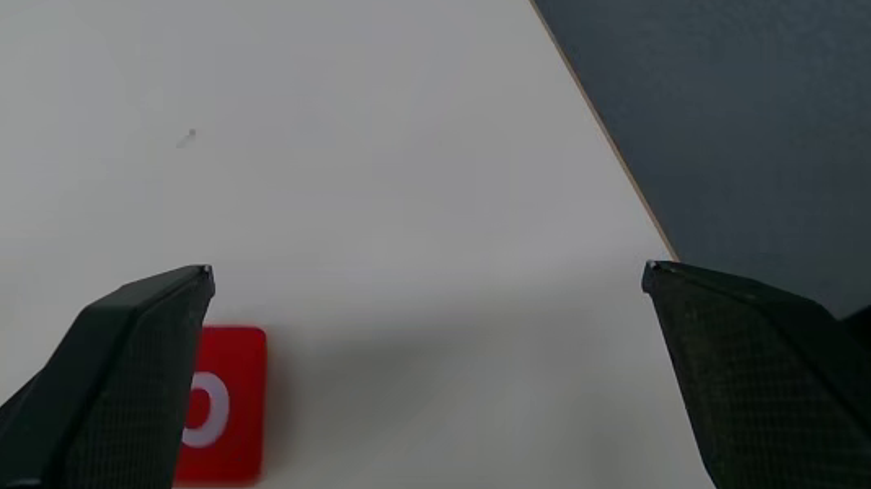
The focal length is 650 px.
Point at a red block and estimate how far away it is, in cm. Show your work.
Position in the image: (221, 453)
Opposite edges: (217, 484), (227, 328)
Apparent span = √((227 - 217)² + (484 - 328)²) = 156 px
True span ≈ 2.9 cm
Distance = focal length · true span / apparent span = 650 · 2.9 / 156 = 12.1 cm
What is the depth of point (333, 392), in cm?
13.8
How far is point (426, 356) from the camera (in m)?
0.143
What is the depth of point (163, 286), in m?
0.088
